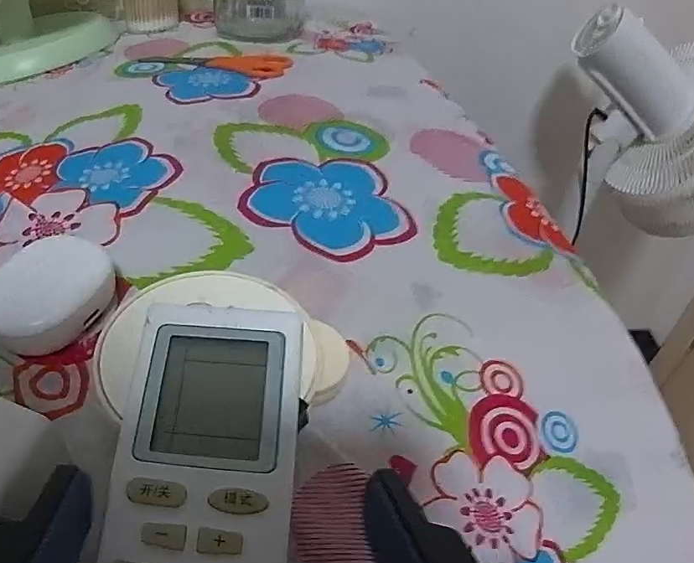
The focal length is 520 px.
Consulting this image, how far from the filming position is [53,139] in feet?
0.889

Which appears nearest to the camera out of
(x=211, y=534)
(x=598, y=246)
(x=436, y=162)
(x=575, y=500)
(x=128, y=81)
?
(x=211, y=534)

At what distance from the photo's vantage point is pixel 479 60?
2.077 feet

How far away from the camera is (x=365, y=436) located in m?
0.154

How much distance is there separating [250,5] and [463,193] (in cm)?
27.2

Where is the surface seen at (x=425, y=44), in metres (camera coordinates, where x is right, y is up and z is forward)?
(0.112, 0.299, 0.607)

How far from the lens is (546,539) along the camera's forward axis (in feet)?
0.447

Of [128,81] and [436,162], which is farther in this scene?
[128,81]

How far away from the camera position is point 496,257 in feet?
0.758

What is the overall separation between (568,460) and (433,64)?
578 mm

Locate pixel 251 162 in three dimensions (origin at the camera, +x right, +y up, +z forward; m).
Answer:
(-0.048, 0.063, 0.264)

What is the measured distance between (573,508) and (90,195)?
0.245m

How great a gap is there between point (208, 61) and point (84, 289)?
284 mm

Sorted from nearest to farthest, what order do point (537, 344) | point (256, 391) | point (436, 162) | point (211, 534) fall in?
point (211, 534)
point (256, 391)
point (537, 344)
point (436, 162)

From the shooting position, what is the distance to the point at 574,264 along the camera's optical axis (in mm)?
240

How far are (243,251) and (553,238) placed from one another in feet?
0.518

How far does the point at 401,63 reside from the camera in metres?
0.420

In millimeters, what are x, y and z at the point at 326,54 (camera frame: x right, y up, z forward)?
(-9, 195, 415)

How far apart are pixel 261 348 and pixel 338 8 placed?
539mm

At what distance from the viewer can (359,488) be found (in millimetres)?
141

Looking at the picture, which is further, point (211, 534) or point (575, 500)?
point (575, 500)

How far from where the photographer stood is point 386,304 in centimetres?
19.8

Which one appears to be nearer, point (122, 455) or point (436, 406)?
point (122, 455)
